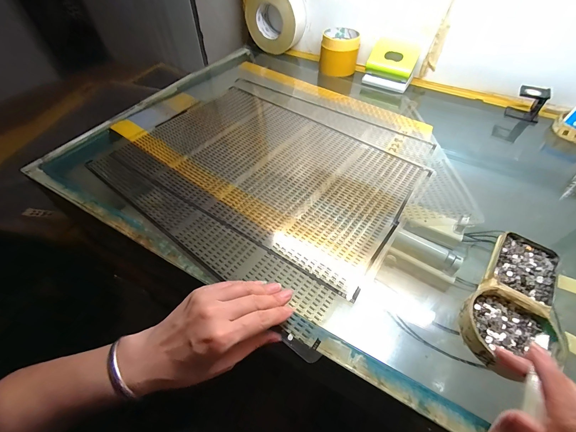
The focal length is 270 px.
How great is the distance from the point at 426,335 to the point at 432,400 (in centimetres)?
20.2

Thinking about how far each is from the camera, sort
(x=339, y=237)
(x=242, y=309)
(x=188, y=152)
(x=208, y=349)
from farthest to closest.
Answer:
(x=188, y=152), (x=339, y=237), (x=242, y=309), (x=208, y=349)

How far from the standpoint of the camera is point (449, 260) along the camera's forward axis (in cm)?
45.2

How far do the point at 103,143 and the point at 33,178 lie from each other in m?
0.12

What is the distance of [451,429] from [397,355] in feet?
0.71

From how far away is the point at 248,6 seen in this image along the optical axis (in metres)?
0.66

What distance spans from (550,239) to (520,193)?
12.2 centimetres

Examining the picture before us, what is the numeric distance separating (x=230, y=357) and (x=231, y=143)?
34.6 cm

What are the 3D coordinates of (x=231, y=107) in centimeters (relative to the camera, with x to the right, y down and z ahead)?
(-11.5, -22.1, 54.0)

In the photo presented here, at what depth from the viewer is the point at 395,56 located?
0.58m

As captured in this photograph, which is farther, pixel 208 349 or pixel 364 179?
pixel 364 179

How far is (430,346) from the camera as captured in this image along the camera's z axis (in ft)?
1.36

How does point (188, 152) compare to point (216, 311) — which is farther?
point (188, 152)

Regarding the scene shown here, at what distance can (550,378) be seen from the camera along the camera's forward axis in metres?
0.17

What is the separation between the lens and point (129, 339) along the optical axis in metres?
0.24

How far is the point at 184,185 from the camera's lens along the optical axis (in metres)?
0.40

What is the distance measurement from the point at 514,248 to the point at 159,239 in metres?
0.45

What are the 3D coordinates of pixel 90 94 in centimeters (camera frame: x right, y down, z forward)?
(-70.5, -43.4, 94.5)

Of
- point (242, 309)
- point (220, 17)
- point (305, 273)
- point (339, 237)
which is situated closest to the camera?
point (242, 309)

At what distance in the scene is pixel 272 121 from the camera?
513mm

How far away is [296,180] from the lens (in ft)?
1.33

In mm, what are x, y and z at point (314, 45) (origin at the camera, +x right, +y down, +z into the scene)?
(70, -450, 701)
